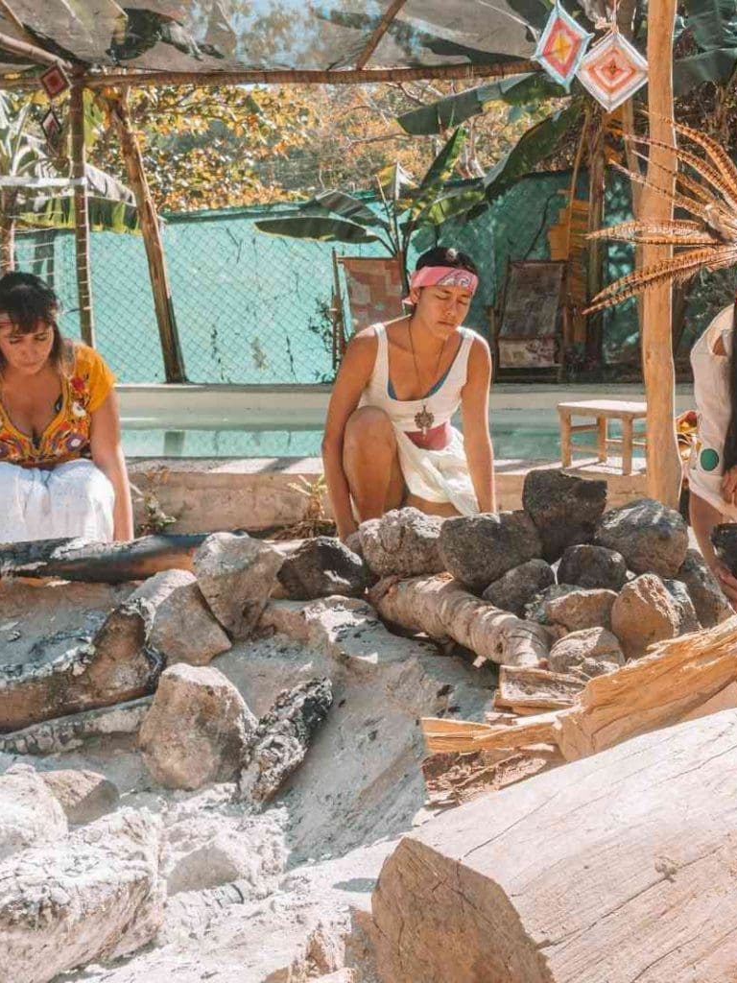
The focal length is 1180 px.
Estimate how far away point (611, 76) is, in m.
4.863
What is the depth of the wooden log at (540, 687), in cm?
274.8
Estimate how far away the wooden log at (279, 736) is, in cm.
324.0
